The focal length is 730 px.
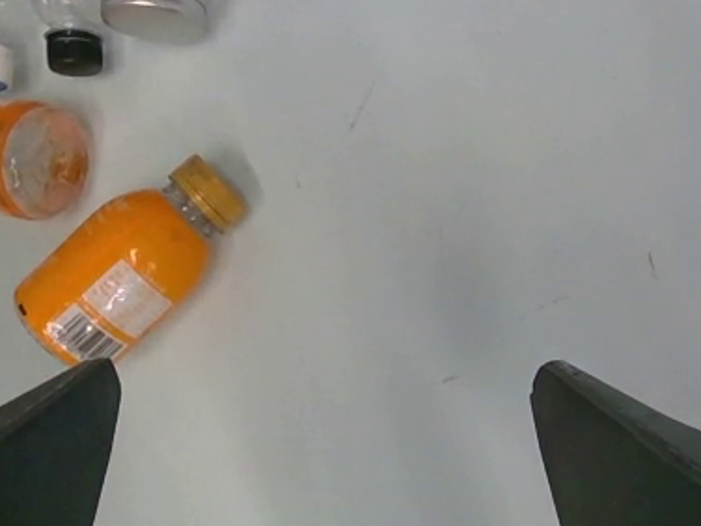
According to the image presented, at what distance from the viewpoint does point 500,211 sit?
1.122 ft

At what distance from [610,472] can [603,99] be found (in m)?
0.26

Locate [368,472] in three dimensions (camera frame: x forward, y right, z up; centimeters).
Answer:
(35.4, 0.9, -10.3)

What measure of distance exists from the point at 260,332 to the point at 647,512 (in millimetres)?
295

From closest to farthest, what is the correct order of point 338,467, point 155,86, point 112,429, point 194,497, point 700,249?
point 112,429
point 700,249
point 338,467
point 194,497
point 155,86

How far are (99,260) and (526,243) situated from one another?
19.8 centimetres

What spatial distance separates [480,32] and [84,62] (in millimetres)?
213

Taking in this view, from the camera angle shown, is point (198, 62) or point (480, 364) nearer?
point (480, 364)

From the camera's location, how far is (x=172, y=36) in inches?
15.42

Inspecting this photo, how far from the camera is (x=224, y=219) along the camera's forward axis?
0.36m

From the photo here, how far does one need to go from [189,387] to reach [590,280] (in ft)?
0.70

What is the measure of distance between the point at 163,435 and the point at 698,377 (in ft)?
0.88

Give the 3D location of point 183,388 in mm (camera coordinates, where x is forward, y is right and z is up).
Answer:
(392, -91, -69)

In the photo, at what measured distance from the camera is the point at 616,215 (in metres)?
0.33

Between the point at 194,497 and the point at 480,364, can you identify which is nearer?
the point at 480,364

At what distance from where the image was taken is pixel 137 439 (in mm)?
401

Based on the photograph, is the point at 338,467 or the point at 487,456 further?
the point at 338,467

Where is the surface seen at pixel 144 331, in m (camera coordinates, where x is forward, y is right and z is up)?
(0.359, -0.103, -0.034)

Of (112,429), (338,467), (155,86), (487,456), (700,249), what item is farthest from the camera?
(155,86)

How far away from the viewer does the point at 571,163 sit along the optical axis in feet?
1.09

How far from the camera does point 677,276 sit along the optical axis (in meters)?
0.31

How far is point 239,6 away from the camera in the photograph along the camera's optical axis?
398 millimetres

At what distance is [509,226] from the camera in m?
0.34
